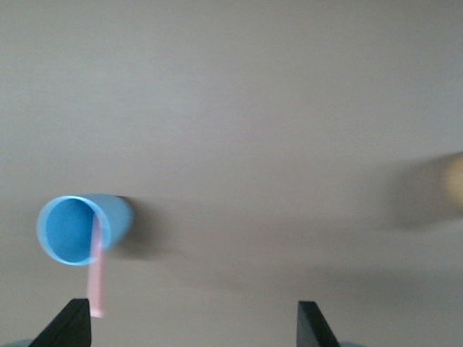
Q: How far in front of the tool tip does the blue cup sit along the approach axis, ignoring sideways offset?
A: About 27.1 cm
Q: how much left or right till im lined up with the blue cup
A: Left by 17.8 cm
